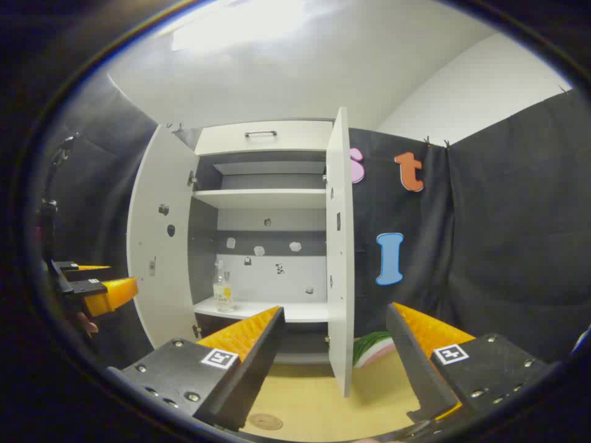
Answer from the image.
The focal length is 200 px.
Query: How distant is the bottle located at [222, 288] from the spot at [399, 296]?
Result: 87.6 cm
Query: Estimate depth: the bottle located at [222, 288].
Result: 58.4 cm
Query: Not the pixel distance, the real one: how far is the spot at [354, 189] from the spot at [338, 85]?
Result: 165.0 cm
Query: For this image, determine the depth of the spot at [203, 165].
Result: 66.5 cm
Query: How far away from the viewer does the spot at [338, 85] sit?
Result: 163.1 cm
